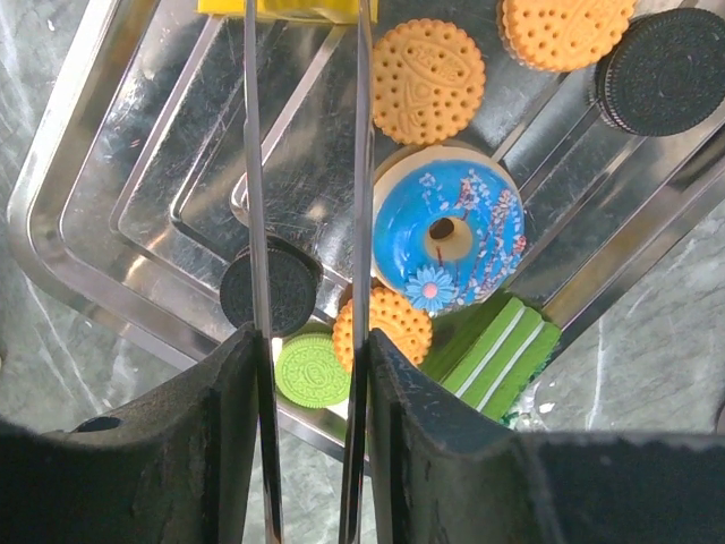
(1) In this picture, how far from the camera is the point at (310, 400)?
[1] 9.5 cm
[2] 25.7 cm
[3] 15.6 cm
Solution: [2] 25.7 cm
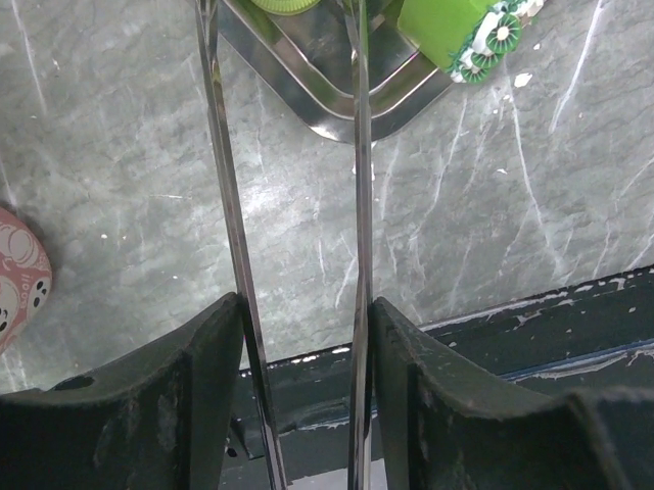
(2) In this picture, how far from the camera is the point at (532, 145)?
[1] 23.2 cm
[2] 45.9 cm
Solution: [1] 23.2 cm
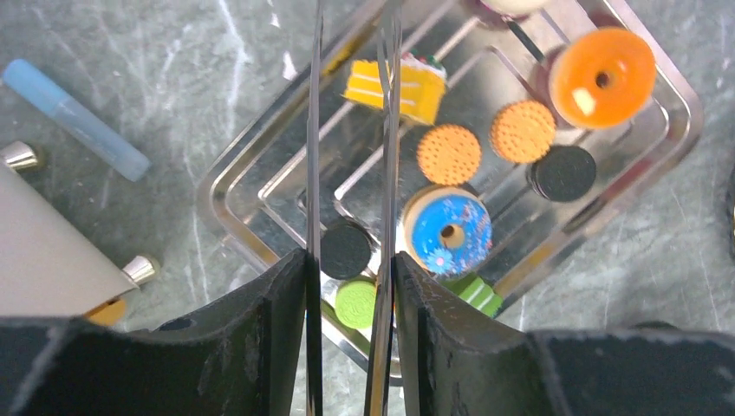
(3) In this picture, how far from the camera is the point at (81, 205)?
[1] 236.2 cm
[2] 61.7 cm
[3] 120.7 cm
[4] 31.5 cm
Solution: [4] 31.5 cm
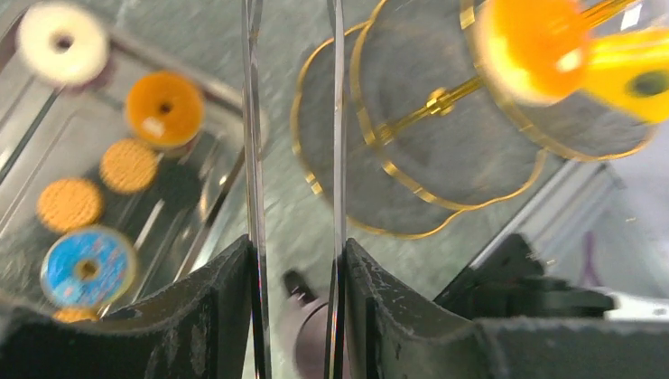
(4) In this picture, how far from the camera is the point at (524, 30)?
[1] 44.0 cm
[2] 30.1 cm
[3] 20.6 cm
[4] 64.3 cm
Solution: [3] 20.6 cm
